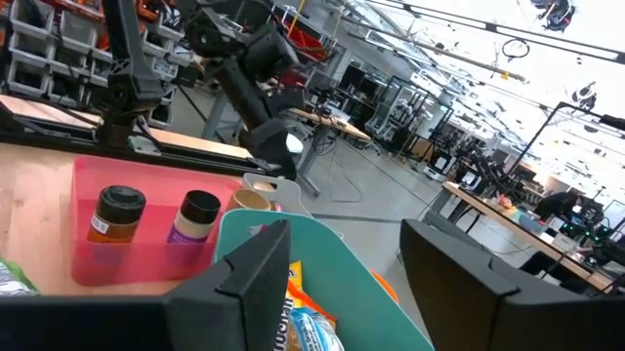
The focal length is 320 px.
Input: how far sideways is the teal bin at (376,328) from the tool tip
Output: 2.6 inches to the right
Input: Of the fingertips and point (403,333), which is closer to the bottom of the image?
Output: point (403,333)
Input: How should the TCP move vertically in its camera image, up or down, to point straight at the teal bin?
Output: down
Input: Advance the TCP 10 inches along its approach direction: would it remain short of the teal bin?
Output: no
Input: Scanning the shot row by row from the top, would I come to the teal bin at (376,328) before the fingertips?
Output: no
